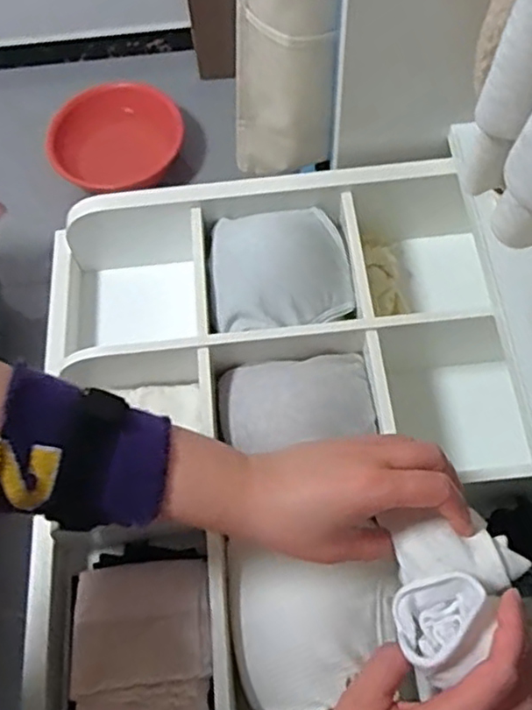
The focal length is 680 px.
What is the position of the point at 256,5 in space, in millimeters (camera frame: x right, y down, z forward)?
(-8, -282, 546)

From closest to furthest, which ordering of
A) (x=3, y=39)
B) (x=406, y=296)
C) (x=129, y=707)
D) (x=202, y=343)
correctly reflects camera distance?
(x=129, y=707), (x=202, y=343), (x=406, y=296), (x=3, y=39)

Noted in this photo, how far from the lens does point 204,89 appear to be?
201.5 cm

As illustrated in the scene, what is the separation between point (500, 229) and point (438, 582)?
0.213 m

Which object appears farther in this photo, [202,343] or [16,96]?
[16,96]

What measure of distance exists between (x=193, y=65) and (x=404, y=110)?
1.588 metres

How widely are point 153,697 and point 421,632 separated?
206mm

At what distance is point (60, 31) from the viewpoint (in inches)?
78.93

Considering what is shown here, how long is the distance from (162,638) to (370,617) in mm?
154

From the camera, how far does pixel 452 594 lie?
1.345ft

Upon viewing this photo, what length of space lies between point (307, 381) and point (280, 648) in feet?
0.638

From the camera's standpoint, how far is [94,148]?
177.6 cm

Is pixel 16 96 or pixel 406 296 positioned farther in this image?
pixel 16 96

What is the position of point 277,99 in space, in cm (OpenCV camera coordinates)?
(1.0, -23.3, 61.9)

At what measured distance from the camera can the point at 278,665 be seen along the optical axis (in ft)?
1.494

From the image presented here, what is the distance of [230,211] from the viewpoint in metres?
0.625

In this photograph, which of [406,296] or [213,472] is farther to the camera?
[406,296]

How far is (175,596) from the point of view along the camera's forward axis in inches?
20.36

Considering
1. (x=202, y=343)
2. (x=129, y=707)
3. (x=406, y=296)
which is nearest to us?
(x=129, y=707)

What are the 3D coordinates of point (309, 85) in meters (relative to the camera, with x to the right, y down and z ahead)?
(0.038, -0.235, 0.592)

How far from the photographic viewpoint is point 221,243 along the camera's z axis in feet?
2.022

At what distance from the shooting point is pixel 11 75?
208.5 cm

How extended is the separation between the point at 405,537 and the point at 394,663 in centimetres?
7.2
